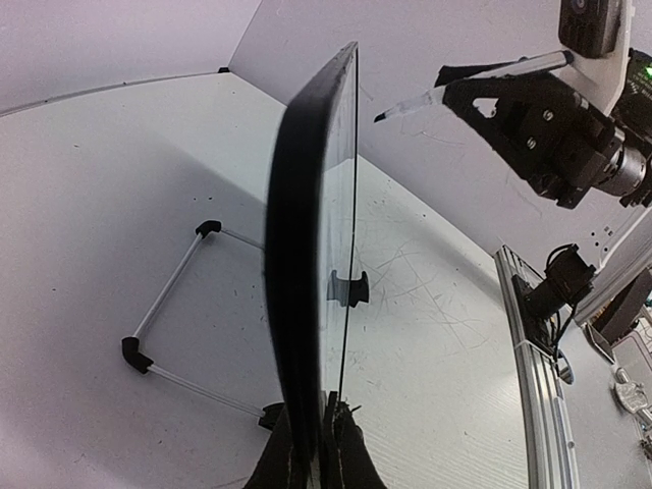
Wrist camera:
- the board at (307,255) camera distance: 4.4 centimetres.
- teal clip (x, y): Not in this picture.
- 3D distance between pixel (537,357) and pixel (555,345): 8.0 centimetres.
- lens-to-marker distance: 16.5 centimetres.
